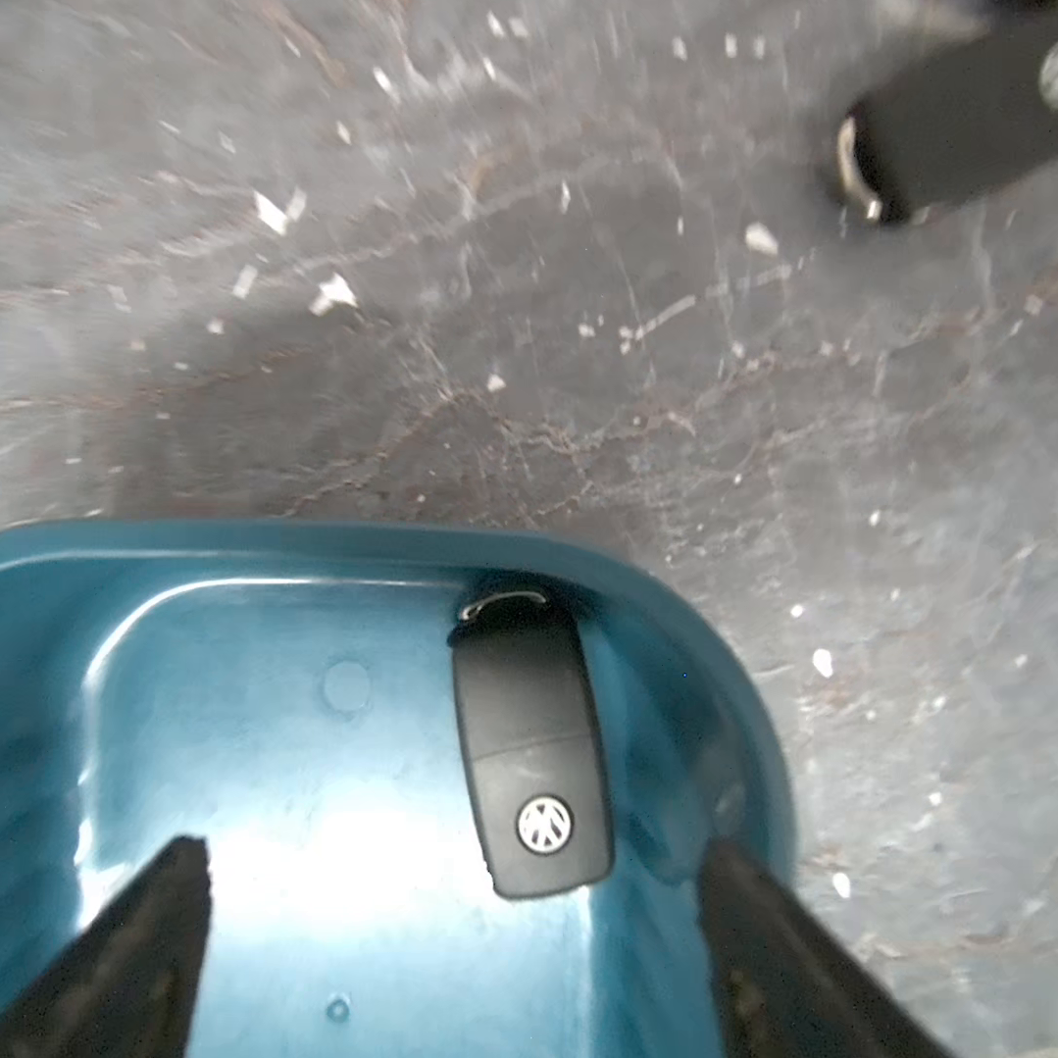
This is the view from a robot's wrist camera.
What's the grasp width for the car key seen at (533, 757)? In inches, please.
~1.3in.
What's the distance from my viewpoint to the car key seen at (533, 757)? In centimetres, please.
~15.1cm.
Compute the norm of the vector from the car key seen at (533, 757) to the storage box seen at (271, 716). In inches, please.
~2.6in.
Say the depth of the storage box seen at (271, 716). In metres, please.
~0.166m.
